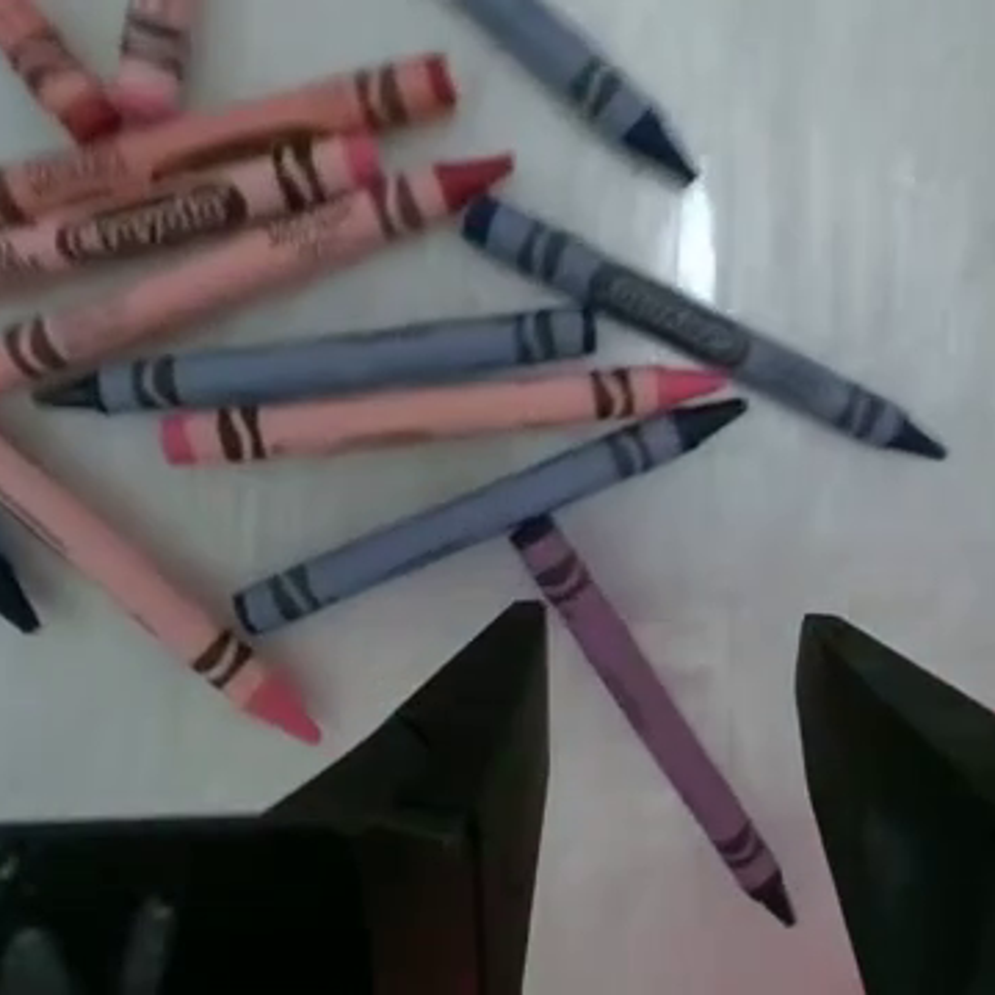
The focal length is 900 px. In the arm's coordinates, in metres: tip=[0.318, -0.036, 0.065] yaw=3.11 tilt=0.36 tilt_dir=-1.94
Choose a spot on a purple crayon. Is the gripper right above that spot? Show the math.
Purple crayon: at (648, 717)
Where the gripper would land: (631, 615)
Error right in the image ≈ 0.003 m
Error up in the image ≈ -0.016 m
Image right, in the arm's axes = (cos(yaw), sin(yaw)) = (cos(3.11), sin(3.11)) = (-1.000, 0.032)
Image up, in the arm's axes = (-sin(yaw), cos(yaw)) = (-0.032, -1.000)
Move = error right × image right + error up × image up = 0.003 × (-1.000, 0.032) + (-0.016) × (-0.032, -1.000) = (-0.002, 0.016) m
Goal = tip + move = (0.318, -0.036) + (-0.002, 0.016) = (0.316, -0.020) m
Distance to move = √((-0.002)² + 0.016²) = 0.016 m
Lined up (within 0.02 m)? 0.016 < 0.02, so yes
